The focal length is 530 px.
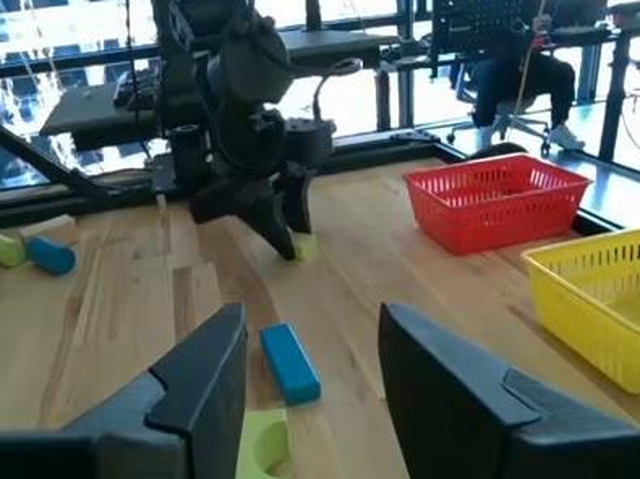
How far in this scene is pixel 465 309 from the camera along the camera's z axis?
0.44 metres

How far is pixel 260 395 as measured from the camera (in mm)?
359

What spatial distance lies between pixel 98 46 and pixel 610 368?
3.25 meters

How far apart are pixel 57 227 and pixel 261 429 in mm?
452

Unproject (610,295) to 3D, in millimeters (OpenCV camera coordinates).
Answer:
(225, 44, 434)

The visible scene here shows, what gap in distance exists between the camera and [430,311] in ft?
1.45

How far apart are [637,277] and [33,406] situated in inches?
18.54

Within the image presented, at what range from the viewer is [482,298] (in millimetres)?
454

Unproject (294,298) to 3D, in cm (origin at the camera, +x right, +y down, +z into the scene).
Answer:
(-2.4, 5.3, 46.8)

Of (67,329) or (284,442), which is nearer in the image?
(284,442)

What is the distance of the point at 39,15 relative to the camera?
2854mm

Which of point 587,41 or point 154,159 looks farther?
point 587,41

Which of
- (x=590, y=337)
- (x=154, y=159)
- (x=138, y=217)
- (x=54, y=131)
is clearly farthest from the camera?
(x=54, y=131)

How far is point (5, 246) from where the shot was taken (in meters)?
0.55

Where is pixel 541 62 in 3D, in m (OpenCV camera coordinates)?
(1.271, -1.027, 3.154)

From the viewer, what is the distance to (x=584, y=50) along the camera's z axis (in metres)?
3.57

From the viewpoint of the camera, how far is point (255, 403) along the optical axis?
0.35 m

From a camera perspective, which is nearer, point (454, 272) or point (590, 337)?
point (590, 337)

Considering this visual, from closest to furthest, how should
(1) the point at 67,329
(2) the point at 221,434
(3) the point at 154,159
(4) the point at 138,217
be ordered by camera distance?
(2) the point at 221,434 < (1) the point at 67,329 < (4) the point at 138,217 < (3) the point at 154,159

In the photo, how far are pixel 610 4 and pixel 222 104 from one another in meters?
3.42

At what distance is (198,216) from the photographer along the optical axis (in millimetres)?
491

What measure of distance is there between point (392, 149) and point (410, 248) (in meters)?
0.31

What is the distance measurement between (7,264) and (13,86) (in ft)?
9.99
